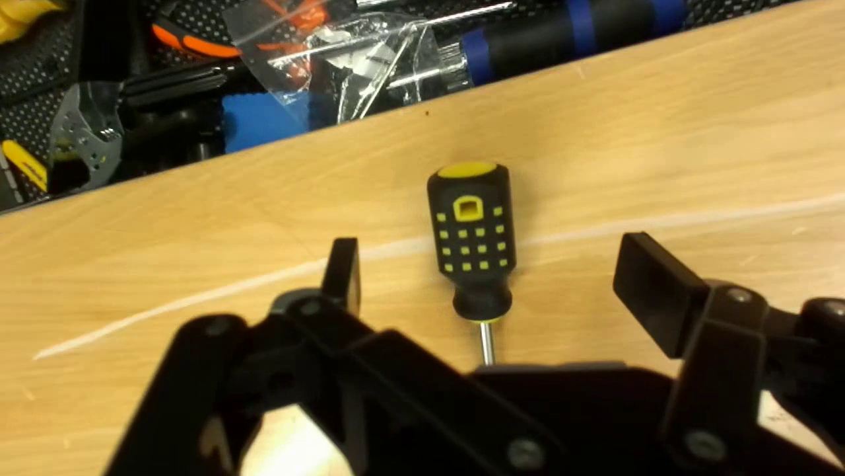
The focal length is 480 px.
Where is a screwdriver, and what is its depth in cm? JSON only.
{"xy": [472, 238], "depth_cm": 18.6}
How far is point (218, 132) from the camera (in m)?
0.330
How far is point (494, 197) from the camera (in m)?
0.182
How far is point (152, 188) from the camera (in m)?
0.247
